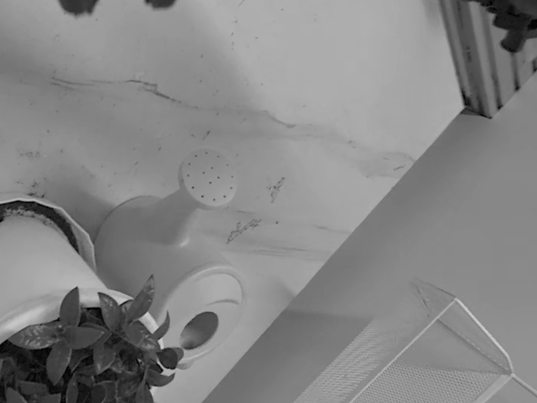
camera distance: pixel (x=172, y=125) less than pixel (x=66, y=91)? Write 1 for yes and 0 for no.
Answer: 0
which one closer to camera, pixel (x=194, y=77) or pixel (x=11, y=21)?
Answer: pixel (x=11, y=21)
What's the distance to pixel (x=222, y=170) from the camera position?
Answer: 36.1 cm
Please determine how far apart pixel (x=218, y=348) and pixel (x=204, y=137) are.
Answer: 29.6 cm
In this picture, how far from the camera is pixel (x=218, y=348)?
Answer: 66.9 cm
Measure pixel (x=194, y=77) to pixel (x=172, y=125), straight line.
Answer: 4.1 cm
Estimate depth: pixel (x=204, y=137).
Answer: 49.1 cm
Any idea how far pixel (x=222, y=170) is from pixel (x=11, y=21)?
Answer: 17.3 cm
